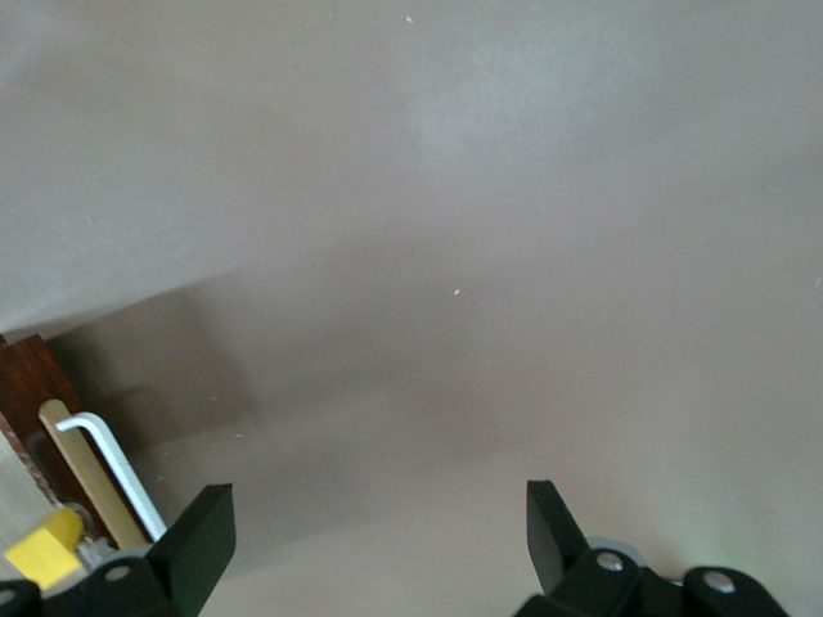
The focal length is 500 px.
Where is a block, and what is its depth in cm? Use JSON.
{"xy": [45, 545], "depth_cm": 44.2}
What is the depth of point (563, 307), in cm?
54.5
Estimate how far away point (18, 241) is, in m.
0.542
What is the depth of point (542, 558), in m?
0.131
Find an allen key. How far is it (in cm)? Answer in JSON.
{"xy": [109, 463], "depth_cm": 48.0}
